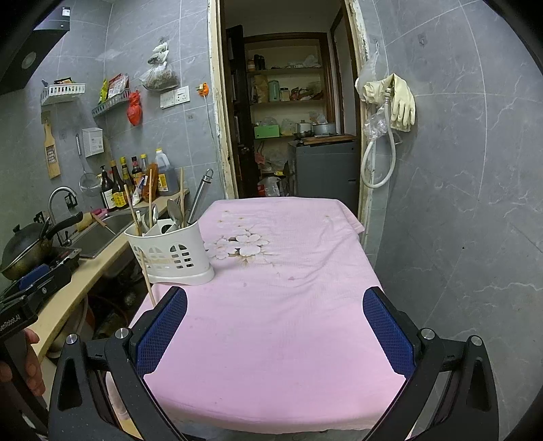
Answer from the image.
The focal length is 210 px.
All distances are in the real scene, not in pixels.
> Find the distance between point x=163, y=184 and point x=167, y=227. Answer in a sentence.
Point x=163, y=184 and point x=167, y=227 sit about 64.0 cm from each other.
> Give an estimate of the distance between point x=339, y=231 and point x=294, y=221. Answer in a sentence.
As the crow flies, point x=339, y=231 to point x=294, y=221 is 14.0 cm.
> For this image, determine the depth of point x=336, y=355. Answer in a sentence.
From where the picture was taken, point x=336, y=355 is about 24.5 cm away.
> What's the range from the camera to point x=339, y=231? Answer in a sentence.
The estimated depth of point x=339, y=231 from the camera is 54.3 cm.
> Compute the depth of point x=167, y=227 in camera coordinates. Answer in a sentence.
By my estimate, point x=167, y=227 is 42.1 cm from the camera.
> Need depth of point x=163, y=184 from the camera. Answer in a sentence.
Point x=163, y=184 sits 93.2 cm from the camera.
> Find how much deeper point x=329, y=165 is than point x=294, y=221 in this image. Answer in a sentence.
Point x=329, y=165 is farther from the camera than point x=294, y=221 by 67.9 cm.
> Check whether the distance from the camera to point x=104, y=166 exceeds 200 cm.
no
